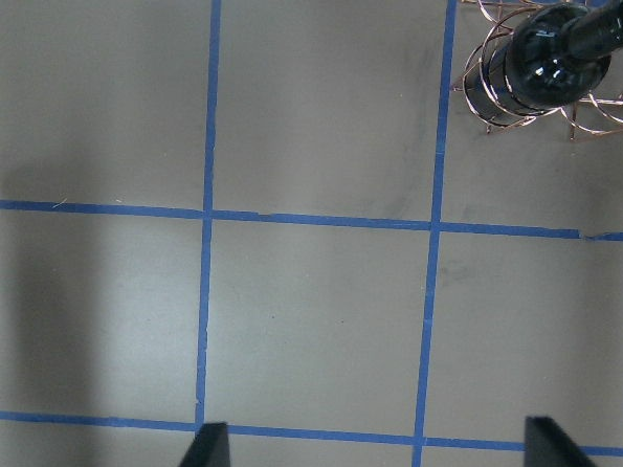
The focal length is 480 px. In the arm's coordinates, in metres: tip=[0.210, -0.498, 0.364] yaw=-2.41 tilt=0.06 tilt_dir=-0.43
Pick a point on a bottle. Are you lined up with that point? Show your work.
Bottle: at (546, 65)
Spot straight below the gripper: (358, 293)
Offset right in the image ≈ 0.130 m
Offset up in the image ≈ 0.179 m
Image right, in the arm's axes = (cos(yaw), sin(yaw)) = (cos(-2.41), sin(-2.41)) = (-0.744, -0.668)
Image up, in the arm's axes = (-sin(yaw), cos(yaw)) = (0.668, -0.744)
Move = offset right × image right + offset up × image up = 0.130 × (-0.744, -0.668) + 0.179 × (0.668, -0.744) = (0.023, -0.220) m
Goal = tip + move = (0.210, -0.498) + (0.023, -0.220) = (0.233, -0.718) m
Length of the move = √(0.023² + (-0.220)²) = 0.221 m
Lined up (within 0.02 m)? 0.221 ≥ 0.02, so no
